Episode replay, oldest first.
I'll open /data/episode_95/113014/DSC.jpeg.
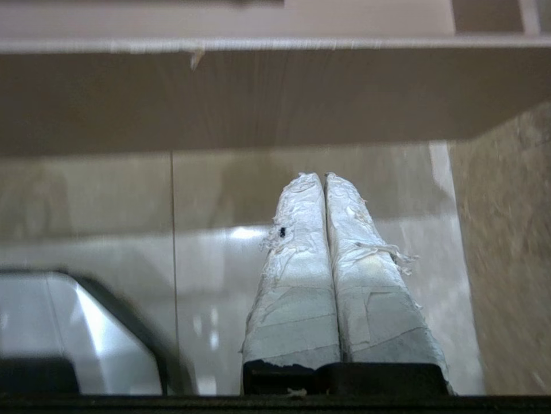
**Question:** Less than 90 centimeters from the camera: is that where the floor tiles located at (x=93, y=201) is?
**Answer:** Yes

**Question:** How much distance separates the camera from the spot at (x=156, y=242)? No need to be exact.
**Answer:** 64 centimeters

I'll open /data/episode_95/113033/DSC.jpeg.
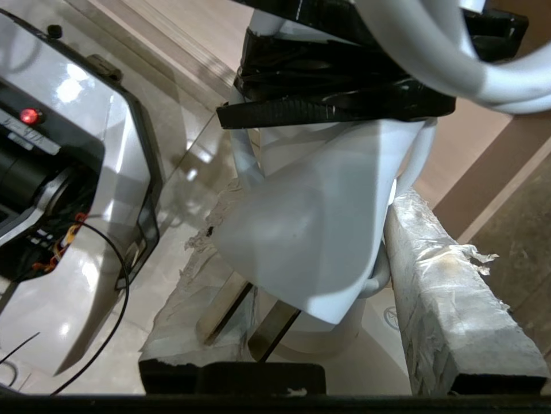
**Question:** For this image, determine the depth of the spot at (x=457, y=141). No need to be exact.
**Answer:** 63 centimeters

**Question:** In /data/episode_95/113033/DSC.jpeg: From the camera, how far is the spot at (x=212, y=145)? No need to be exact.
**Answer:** 84 centimeters

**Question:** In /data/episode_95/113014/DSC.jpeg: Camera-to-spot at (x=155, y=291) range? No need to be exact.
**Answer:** 62 centimeters

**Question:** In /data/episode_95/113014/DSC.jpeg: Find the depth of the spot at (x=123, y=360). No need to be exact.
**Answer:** 44 centimeters

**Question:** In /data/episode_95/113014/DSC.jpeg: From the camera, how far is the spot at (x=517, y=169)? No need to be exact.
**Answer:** 53 centimeters

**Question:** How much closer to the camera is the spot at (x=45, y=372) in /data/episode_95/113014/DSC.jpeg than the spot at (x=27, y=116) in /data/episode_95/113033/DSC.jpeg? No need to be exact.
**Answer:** 19 centimeters

